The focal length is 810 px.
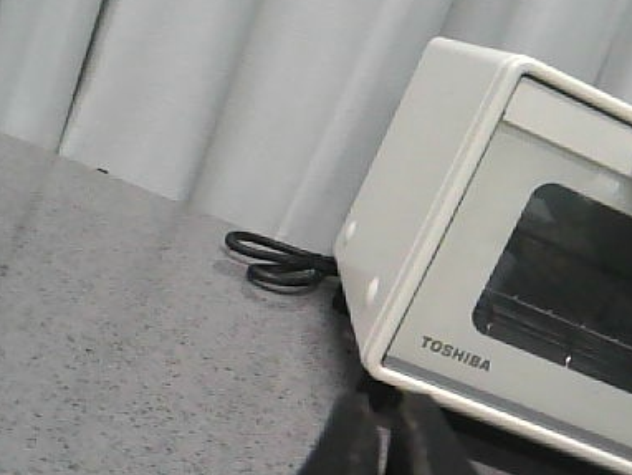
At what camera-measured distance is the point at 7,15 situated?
2.127 ft

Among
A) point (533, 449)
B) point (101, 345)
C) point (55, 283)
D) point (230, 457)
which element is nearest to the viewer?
point (230, 457)

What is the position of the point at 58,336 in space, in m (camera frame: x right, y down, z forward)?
(-0.119, 0.046, 0.396)

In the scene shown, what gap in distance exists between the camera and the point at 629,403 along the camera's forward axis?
435mm

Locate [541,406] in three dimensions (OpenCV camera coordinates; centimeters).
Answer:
(12.1, 9.1, 43.2)

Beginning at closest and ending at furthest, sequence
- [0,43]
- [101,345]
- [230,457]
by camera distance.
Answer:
[230,457] < [101,345] < [0,43]

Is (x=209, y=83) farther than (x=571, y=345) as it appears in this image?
Yes

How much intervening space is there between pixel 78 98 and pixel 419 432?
62.2 centimetres

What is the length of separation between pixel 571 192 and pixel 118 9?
0.403 m

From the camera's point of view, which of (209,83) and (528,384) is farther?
(209,83)

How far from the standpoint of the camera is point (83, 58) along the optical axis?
0.664m

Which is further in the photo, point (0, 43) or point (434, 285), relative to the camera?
point (0, 43)

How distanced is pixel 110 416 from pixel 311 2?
42.4 centimetres

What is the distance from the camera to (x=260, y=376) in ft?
1.431

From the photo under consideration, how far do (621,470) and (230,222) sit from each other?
376mm

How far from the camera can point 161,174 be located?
687 mm

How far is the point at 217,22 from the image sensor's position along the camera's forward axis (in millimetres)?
654

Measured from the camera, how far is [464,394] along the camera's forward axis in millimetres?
428

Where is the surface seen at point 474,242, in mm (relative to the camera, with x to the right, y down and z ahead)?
(80, 3, 410)

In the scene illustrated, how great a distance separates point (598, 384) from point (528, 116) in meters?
0.153

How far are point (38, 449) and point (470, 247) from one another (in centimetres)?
21.7

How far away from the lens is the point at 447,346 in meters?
0.423

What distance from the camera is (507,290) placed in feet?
1.370
